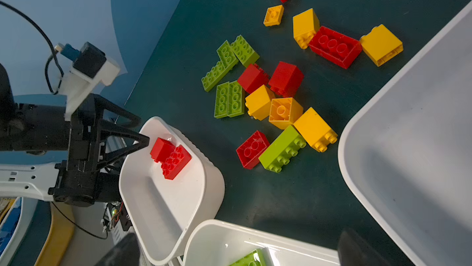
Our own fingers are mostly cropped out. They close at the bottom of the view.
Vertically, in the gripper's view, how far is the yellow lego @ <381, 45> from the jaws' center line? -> A correction of 3.7 centimeters up.
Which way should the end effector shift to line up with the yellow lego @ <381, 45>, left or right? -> I'm going with right.
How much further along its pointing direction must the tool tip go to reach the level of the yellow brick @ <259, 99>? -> 25.7 centimeters or so.
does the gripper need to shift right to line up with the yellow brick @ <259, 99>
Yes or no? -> yes
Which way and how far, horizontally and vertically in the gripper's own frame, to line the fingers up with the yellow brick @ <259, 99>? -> Shift 4.4 centimeters right and 4.6 centimeters down.
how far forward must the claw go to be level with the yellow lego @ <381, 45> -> Approx. 21.6 centimeters.
